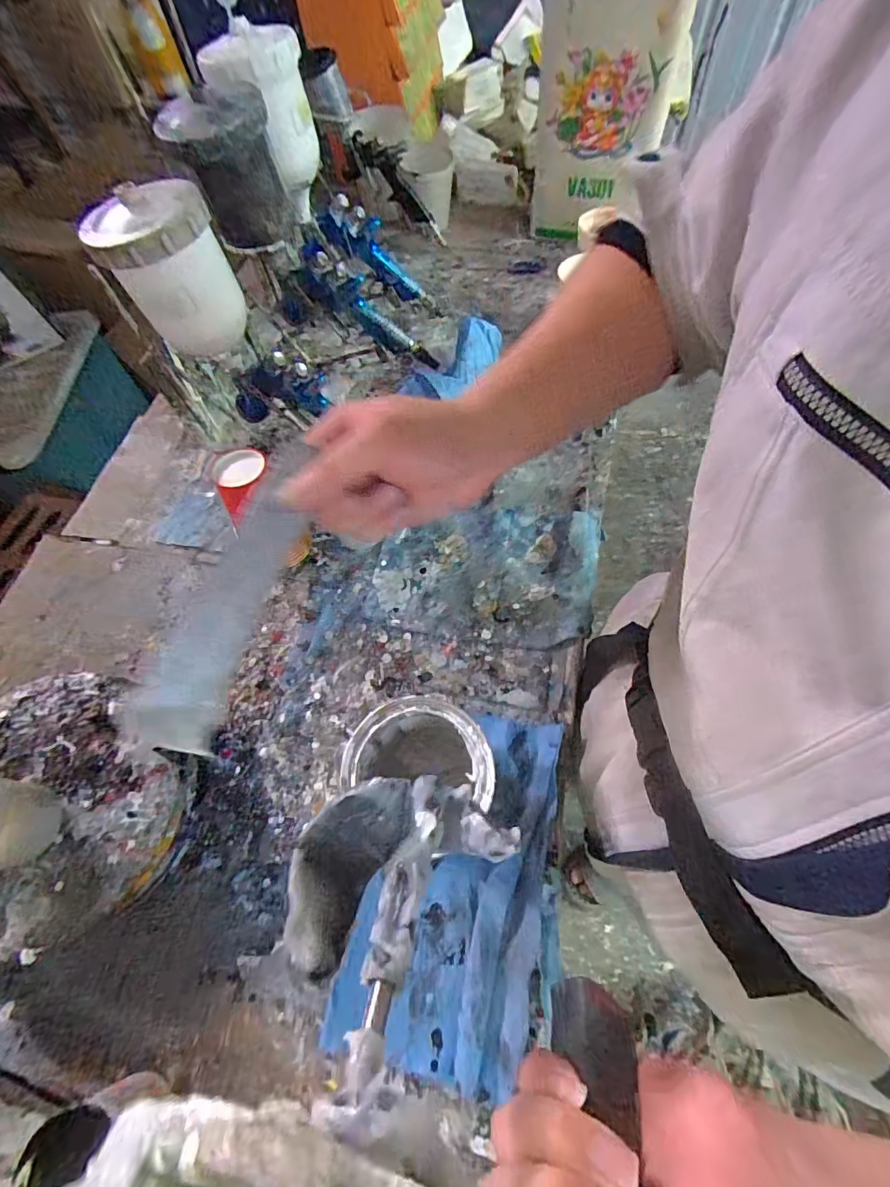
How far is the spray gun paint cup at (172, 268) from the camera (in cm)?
44.4
